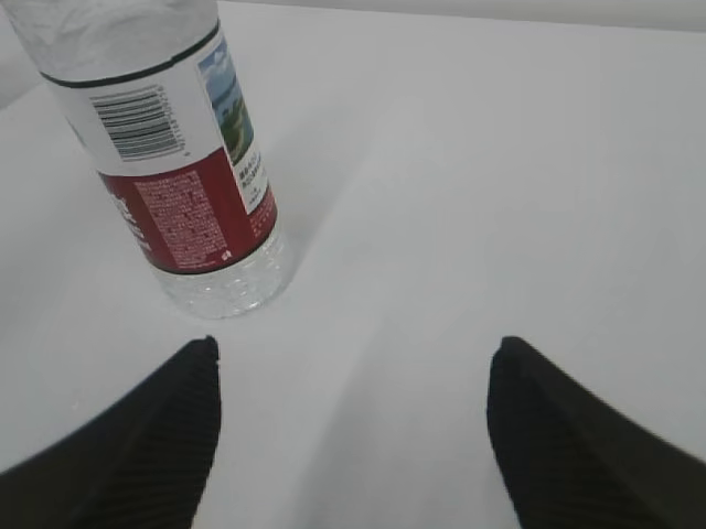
Operator: The bottle at (182, 165) — depth, in m? Just the number.
Robot: 0.189
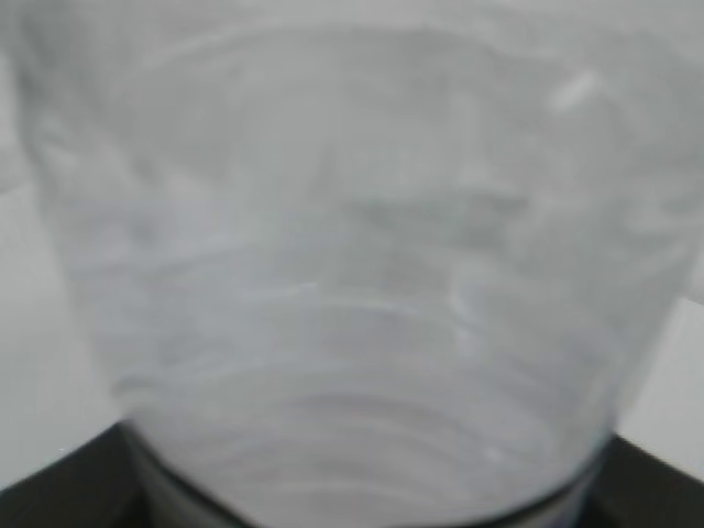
Operator: The spot at (37, 308) — depth, in m? Just the number.
Robot: 0.335
